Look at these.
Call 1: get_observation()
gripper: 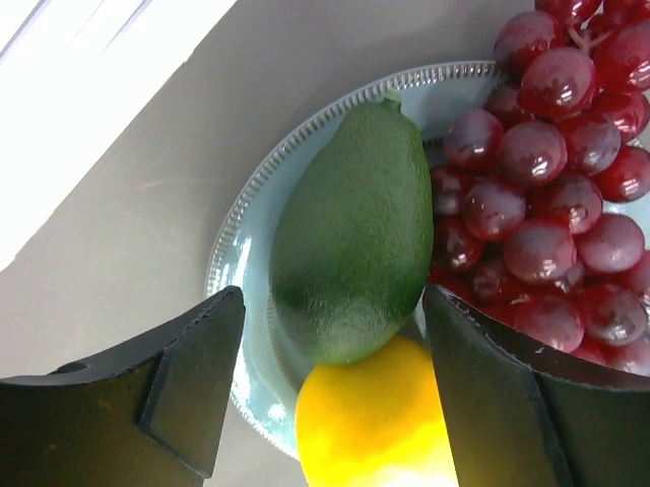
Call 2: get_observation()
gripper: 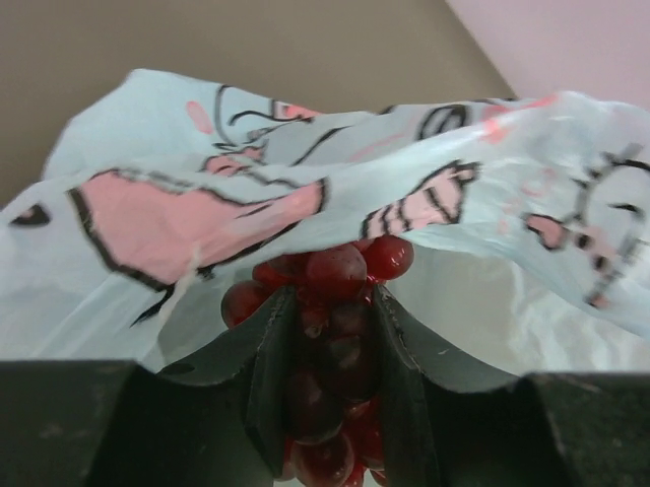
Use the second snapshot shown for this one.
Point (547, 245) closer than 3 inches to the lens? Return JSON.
{"estimate": false}
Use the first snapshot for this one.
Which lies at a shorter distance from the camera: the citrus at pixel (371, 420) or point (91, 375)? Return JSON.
{"estimate": "point (91, 375)"}
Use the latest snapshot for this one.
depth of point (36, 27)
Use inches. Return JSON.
{"estimate_in": 10.3}
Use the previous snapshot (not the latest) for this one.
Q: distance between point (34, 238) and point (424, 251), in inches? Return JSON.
{"estimate_in": 6.5}
